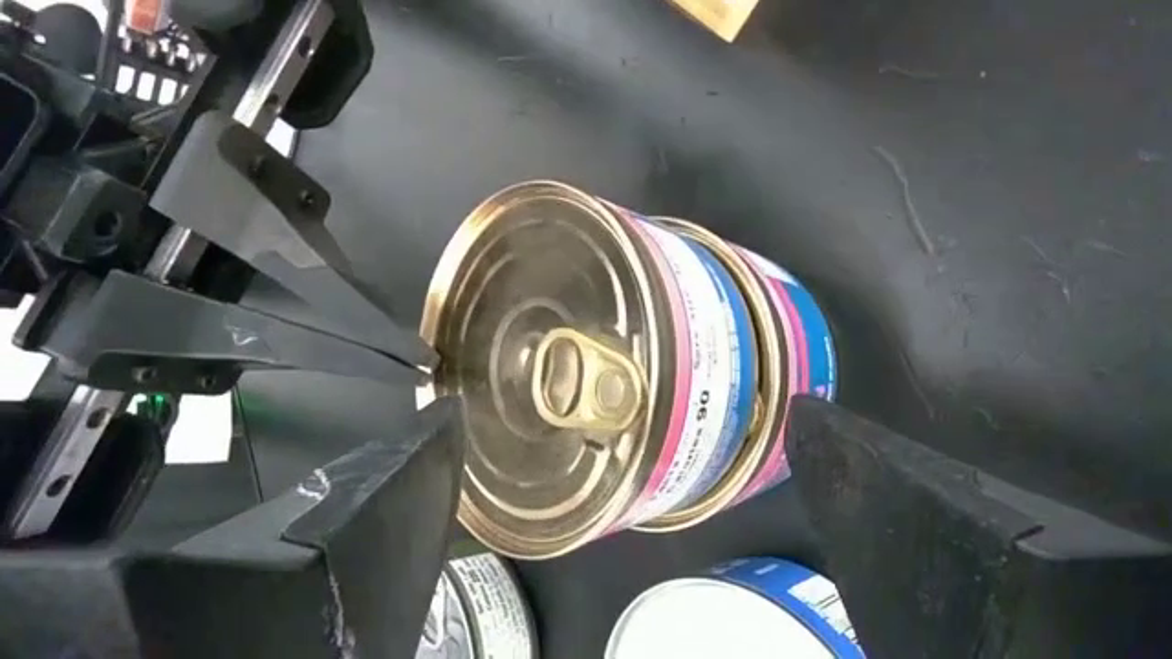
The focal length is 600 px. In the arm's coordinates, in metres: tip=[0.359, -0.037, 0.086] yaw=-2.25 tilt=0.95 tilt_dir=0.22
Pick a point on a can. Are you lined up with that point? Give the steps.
Can: at (755, 610)
Where the gripper would land if it went straight down: (672, 427)
Offset right in the picture ≈ -0.013 m (as if seen from straight overhead; perspective puts the point's pixel right of the landing spot)
Offset up in the picture ≈ -0.045 m
Picture right, in the arm's axes = (cos(yaw), sin(yaw)) = (cos(-2.25), sin(-2.25)) = (-0.628, -0.778)
Picture up, in the arm's axes = (-sin(yaw), cos(yaw)) = (0.778, -0.628)
Move = offset right · picture right + offset up · picture up = -0.013 · (-0.628, -0.778) + (-0.045) · (0.778, -0.628) = (-0.027, 0.038) m
Target = tip + move = (0.359, -0.037) + (-0.027, 0.038) = (0.332, 0.001) m
Length of the move = √((-0.027)² + 0.038²) = 0.047 m
Lined up (within 0.02 m)? 0.047 ≥ 0.02, so no
